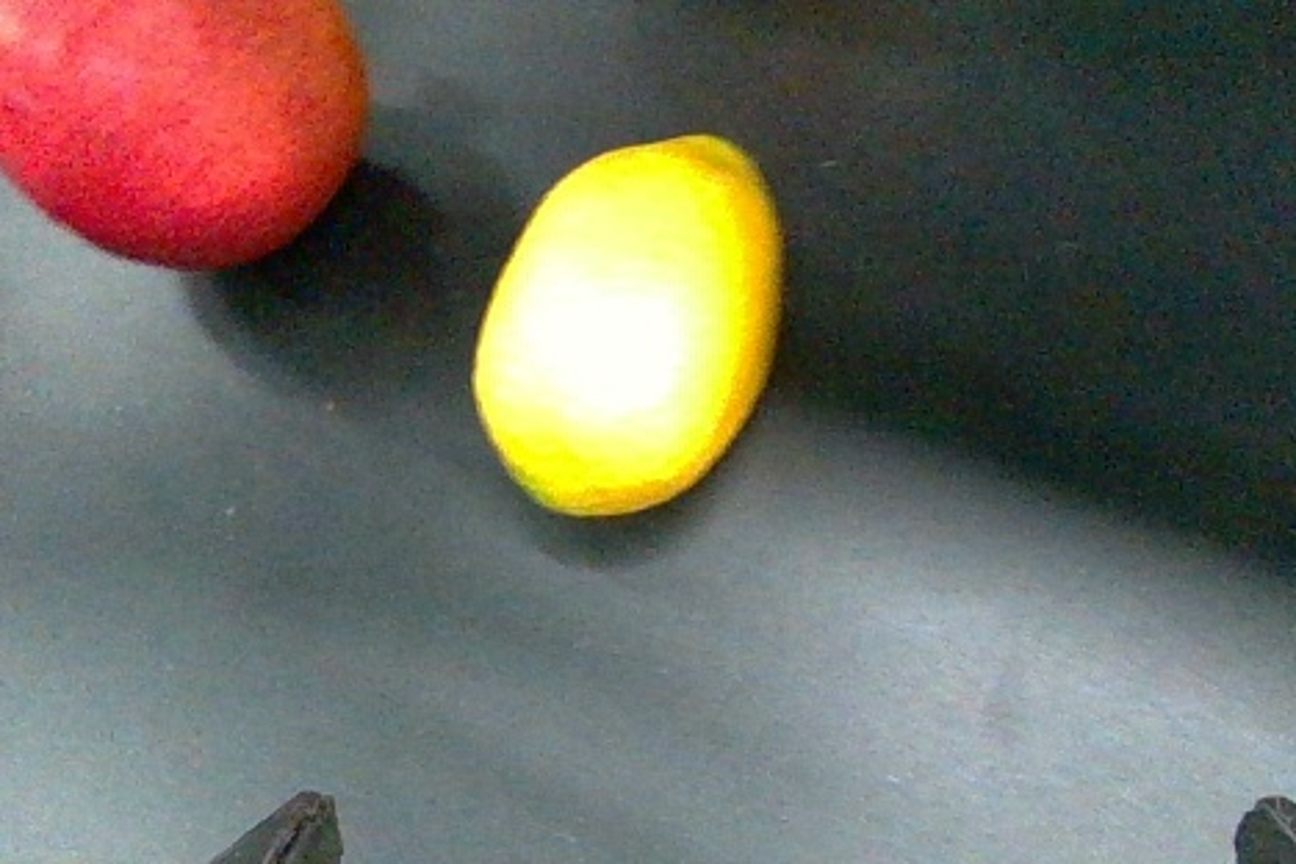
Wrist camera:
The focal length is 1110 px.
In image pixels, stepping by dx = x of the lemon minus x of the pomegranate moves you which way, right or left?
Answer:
right
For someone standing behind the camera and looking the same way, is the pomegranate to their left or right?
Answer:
left
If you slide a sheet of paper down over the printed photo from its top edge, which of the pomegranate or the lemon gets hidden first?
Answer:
the pomegranate
